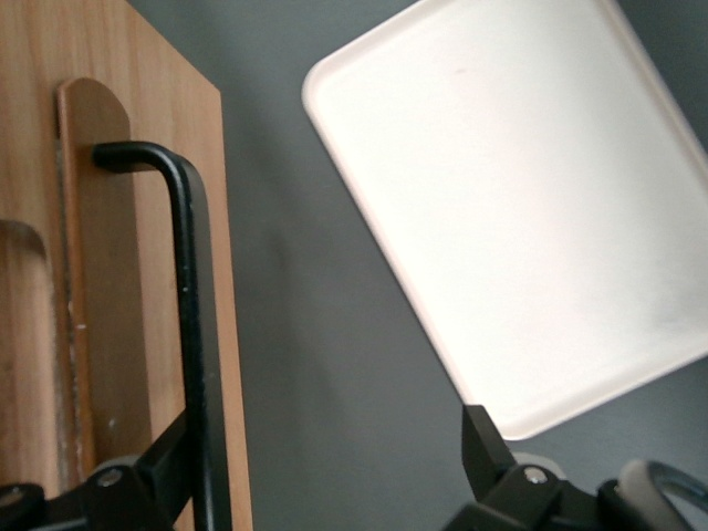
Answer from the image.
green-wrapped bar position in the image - No green-wrapped bar in view.
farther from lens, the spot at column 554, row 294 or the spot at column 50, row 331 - The spot at column 554, row 294.
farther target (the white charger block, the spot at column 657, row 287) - Not in the image.
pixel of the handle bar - column 190, row 288
